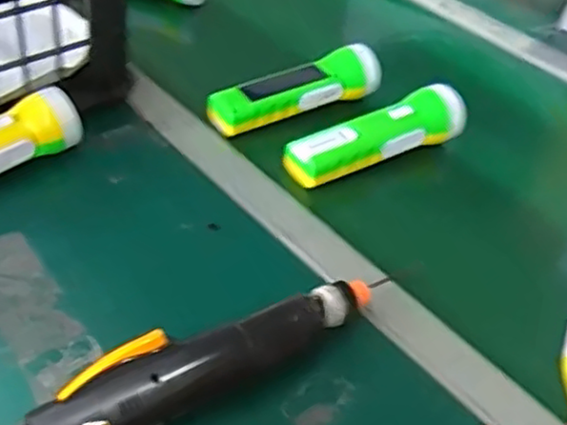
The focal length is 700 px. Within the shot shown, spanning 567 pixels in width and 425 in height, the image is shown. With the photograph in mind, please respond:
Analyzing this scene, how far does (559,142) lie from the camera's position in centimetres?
84.9

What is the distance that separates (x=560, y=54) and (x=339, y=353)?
22.88 inches

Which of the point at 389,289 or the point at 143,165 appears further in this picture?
the point at 143,165

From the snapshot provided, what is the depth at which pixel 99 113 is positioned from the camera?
649 mm

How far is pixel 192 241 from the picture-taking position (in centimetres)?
55.1

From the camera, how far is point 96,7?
603 mm

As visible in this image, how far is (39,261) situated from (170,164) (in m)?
0.158

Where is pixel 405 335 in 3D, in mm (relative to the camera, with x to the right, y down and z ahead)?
(87, 89, 510)

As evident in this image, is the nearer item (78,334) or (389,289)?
(78,334)

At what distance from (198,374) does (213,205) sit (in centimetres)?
19.0

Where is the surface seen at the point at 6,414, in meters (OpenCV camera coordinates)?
(-0.169, 0.123, 0.413)

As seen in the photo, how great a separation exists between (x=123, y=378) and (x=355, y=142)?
320mm

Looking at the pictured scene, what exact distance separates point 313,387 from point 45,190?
0.280 m

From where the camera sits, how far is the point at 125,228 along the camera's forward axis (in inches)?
21.39

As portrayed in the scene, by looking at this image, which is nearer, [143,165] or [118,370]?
[118,370]

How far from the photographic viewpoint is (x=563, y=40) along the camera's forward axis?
2.968ft

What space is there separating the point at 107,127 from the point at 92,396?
32.1cm

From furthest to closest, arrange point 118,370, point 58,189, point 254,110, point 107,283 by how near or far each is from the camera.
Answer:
point 254,110 > point 58,189 > point 107,283 > point 118,370

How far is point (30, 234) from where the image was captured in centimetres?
52.3

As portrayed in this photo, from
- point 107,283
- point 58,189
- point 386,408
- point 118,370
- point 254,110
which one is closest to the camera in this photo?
point 118,370

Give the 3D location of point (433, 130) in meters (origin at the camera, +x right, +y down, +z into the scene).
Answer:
(0.138, -0.076, 0.661)

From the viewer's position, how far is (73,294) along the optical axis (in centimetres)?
48.8

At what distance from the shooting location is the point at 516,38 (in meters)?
0.910
